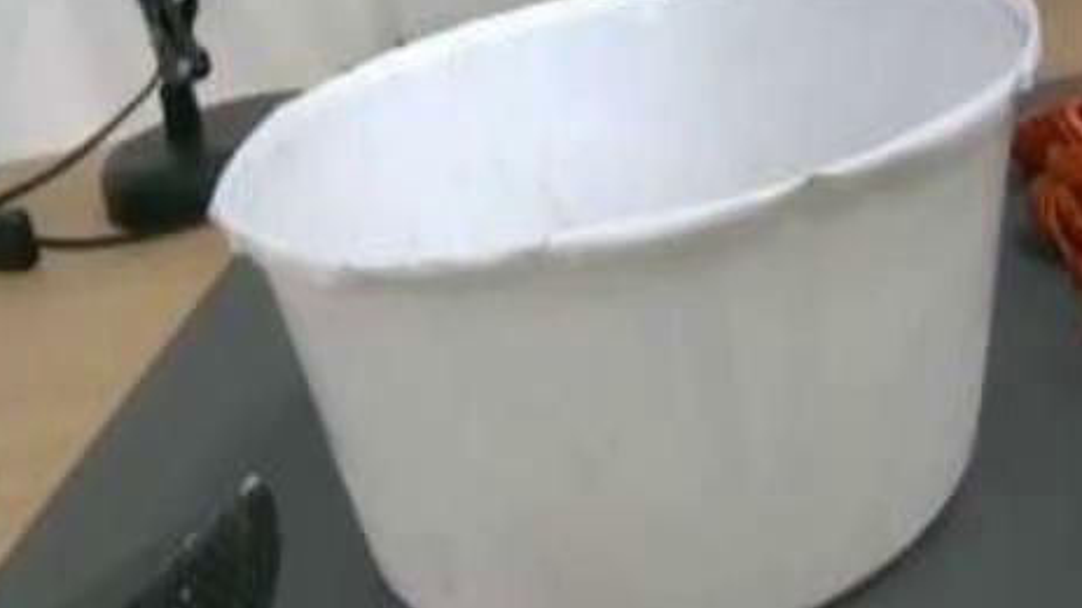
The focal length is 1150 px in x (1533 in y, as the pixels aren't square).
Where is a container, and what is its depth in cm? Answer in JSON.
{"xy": [634, 256], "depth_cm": 23.1}
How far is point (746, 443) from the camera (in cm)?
25.4
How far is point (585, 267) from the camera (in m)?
0.232
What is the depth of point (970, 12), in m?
0.330
